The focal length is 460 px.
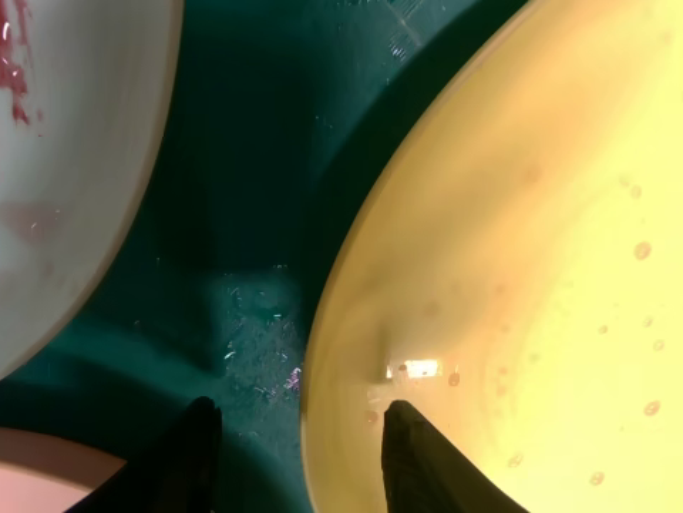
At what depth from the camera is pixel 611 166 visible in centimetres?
9.2

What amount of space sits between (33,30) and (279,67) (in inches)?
1.61

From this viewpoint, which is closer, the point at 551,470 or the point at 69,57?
the point at 69,57

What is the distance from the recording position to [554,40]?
81mm

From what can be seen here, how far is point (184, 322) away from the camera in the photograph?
0.328 feet

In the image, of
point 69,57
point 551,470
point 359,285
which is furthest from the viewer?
point 551,470

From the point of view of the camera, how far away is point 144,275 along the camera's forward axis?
0.095m

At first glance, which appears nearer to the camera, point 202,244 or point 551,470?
point 202,244

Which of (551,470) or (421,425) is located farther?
(551,470)

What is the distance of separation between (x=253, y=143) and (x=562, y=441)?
0.100 metres

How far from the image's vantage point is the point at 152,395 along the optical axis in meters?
0.106

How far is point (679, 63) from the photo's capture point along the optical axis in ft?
0.282

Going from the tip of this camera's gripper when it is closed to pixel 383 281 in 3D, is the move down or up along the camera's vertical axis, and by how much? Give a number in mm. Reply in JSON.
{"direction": "up", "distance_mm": 29}

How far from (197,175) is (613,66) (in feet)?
0.255

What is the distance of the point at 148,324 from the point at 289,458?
5.0cm

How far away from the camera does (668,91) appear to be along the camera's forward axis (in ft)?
0.288

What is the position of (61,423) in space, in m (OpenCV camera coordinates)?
(-0.069, 0.041, 0.107)

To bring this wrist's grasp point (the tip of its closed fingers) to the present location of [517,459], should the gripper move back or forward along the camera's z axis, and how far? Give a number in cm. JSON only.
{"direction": "forward", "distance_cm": 2.1}

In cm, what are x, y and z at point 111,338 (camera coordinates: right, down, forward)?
(-5.2, 1.8, 10.0)

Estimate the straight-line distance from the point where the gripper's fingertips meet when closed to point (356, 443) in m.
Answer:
0.020

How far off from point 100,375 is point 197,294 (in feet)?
0.106

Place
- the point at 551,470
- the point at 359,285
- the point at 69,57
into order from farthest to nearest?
the point at 551,470, the point at 359,285, the point at 69,57

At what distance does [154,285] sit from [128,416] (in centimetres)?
3.7

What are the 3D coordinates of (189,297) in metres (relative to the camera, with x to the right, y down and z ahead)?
(-0.033, 0.009, 0.098)

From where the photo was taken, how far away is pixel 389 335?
9.8cm

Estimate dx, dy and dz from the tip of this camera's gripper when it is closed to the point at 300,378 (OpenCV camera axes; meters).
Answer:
(-0.001, -0.005, 0.013)

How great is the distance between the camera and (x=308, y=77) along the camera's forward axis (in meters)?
0.083
